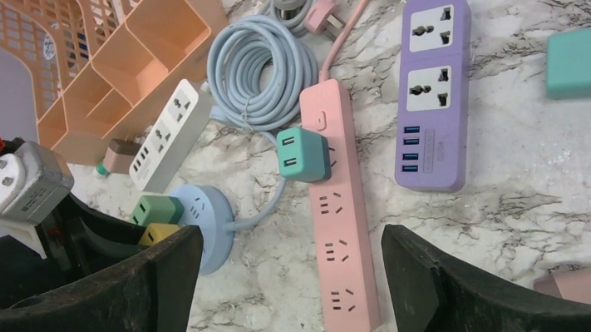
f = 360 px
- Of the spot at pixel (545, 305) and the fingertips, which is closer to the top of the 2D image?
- the fingertips
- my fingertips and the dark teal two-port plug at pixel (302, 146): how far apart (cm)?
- 15.3 centimeters
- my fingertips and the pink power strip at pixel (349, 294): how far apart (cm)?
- 17.7 centimeters
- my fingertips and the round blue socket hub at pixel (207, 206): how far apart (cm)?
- 27.9 centimeters
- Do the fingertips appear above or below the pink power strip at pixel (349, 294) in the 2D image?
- above
